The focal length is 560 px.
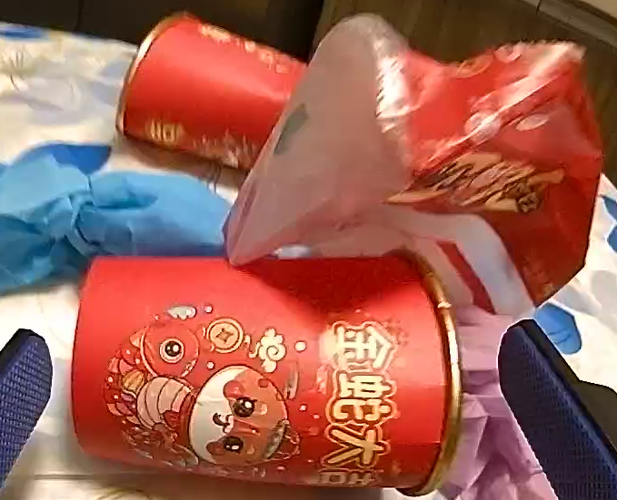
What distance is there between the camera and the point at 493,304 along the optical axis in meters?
0.210

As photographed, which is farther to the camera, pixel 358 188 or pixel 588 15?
pixel 588 15

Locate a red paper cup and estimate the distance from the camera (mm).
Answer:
[264, 375], 113 mm

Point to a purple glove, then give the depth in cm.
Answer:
(501, 447), 15.5 cm

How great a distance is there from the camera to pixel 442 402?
11.4 centimetres

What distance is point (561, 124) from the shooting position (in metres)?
0.130

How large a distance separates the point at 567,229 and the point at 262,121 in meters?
0.130

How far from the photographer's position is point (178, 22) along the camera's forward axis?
9.37 inches

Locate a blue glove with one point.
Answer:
(46, 230)

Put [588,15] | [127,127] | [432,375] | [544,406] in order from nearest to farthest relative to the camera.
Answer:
[544,406] → [432,375] → [127,127] → [588,15]

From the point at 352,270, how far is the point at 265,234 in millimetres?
23

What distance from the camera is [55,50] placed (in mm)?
315

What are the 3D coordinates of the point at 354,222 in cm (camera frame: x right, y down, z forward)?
(1.1, -0.6, 12.6)

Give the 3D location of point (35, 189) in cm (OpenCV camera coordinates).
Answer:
(-8.4, -1.7, 15.5)

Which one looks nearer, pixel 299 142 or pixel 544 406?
pixel 544 406

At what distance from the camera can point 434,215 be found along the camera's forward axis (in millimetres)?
178

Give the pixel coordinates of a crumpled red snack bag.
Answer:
(464,166)

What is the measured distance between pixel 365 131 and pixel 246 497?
0.335ft

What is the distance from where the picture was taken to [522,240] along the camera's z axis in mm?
196

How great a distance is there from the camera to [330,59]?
0.120m

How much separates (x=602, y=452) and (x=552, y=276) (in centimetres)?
13.2
